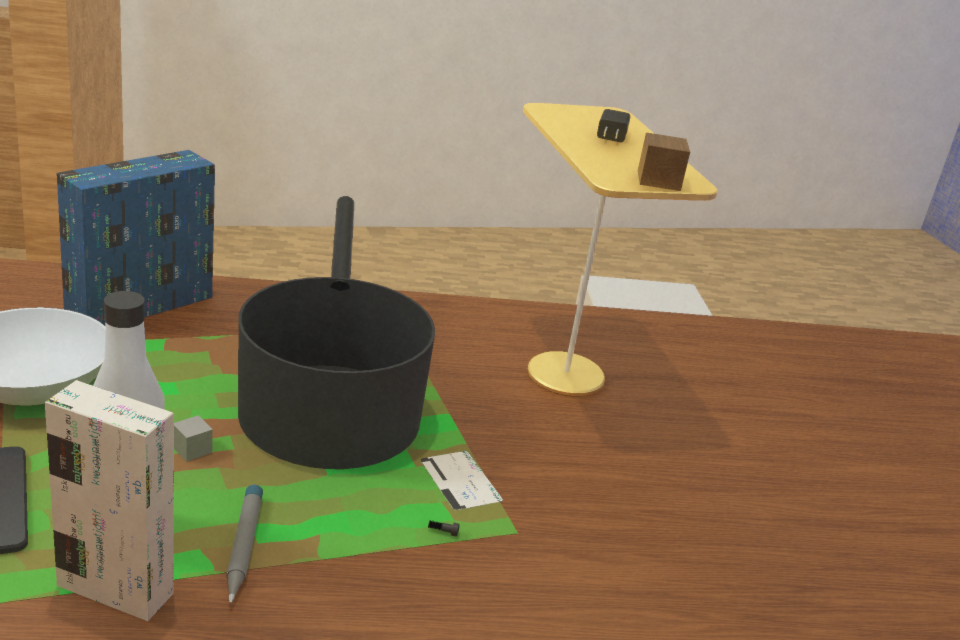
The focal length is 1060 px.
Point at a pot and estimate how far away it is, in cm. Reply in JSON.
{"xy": [335, 340], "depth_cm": 120.0}
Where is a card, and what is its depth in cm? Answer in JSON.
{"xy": [461, 480], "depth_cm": 106.4}
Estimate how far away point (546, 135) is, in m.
1.146
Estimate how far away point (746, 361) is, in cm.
137.5
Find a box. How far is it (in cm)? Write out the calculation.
Location: (112, 497)
Endpoints: (51, 500), (173, 500)
Size in pixels = 173 - 51 = 122 px
Actual size ≈ 9.5 cm
Depth = focal length · actual size / size in pixels = 1060 · 9.5 / 122 = 82.5 cm
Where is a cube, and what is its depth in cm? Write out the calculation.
Location: (193, 438)
Endpoints: (186, 419), (199, 456)
Size in pixels = √((199 - 186)² + (456 - 419)²) = 39 px
Actual size ≈ 3.9 cm
Depth = focal length · actual size / size in pixels = 1060 · 3.9 / 39 = 106.0 cm
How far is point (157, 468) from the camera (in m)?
0.789
